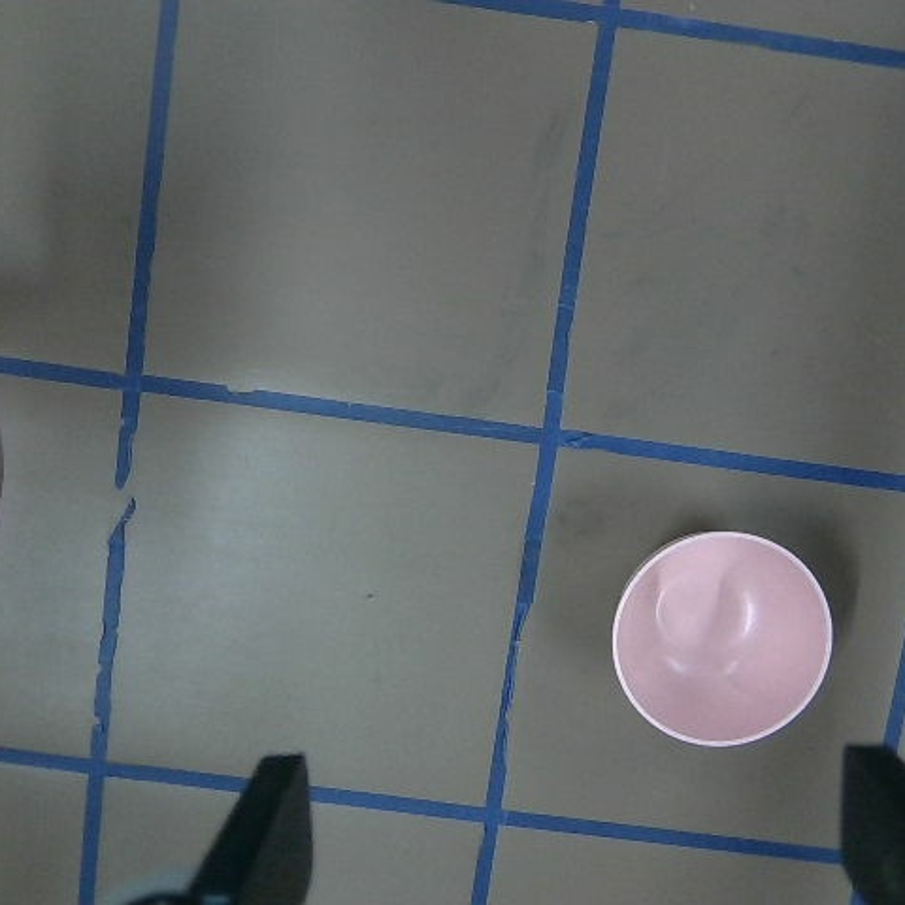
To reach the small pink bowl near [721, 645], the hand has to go right.
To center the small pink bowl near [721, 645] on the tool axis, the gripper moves 114 millimetres to the right and 95 millimetres down.
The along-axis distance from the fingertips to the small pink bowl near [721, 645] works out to 359 millimetres.
